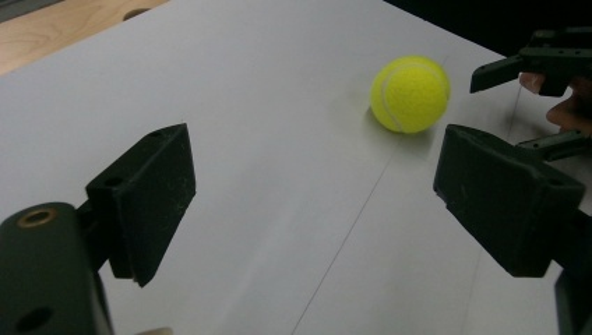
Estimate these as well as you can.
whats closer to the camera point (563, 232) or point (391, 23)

point (563, 232)

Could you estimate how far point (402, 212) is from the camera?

235 mm

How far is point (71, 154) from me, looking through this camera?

216 mm

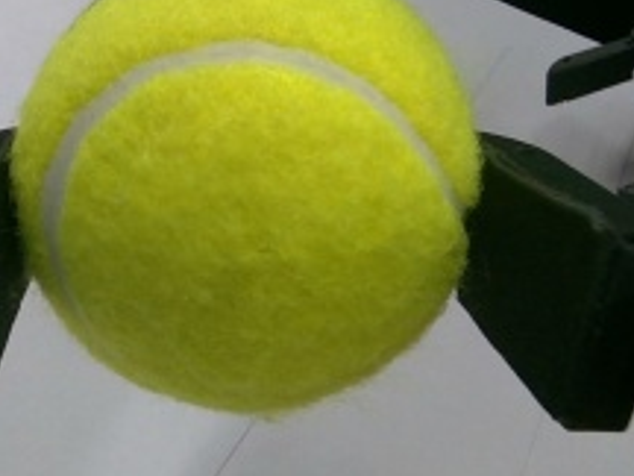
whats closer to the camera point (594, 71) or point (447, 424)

point (447, 424)

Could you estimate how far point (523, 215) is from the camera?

92 mm

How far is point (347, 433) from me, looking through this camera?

243 mm

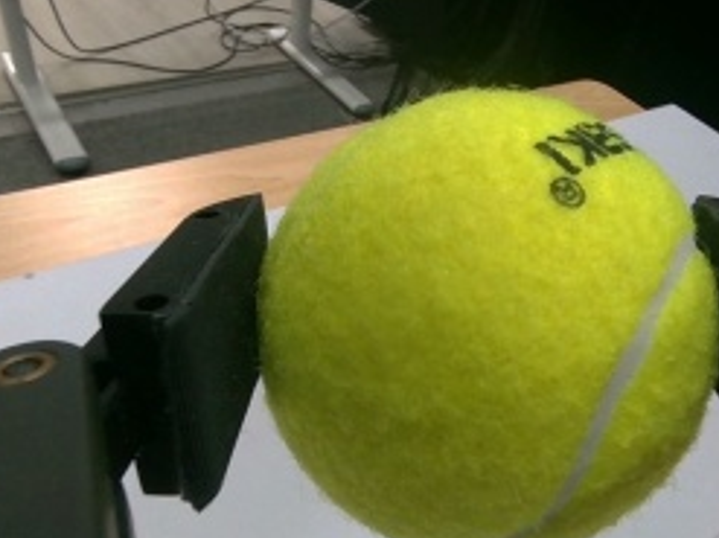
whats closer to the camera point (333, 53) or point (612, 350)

point (612, 350)

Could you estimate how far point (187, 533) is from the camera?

254 mm

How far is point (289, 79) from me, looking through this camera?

2040 mm

